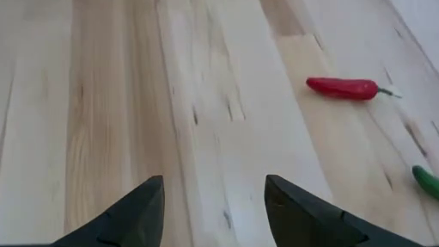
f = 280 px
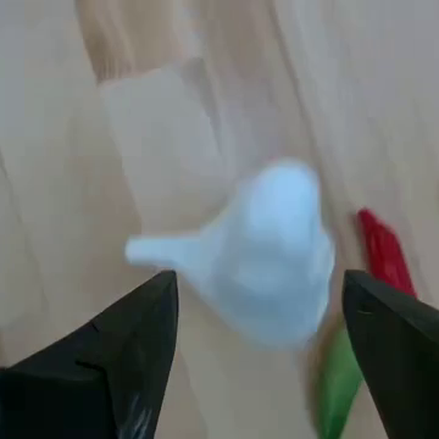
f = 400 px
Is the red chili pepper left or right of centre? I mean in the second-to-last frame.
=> right
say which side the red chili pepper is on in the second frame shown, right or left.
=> right
